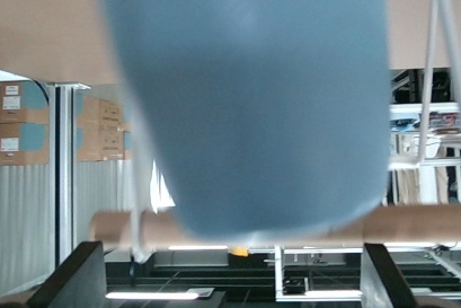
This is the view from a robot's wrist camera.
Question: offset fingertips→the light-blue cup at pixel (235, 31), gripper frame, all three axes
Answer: From the current fingertip position, the light-blue cup at pixel (235, 31) is reached by moving 0.5 cm right, 8.4 cm up and 5.8 cm back.

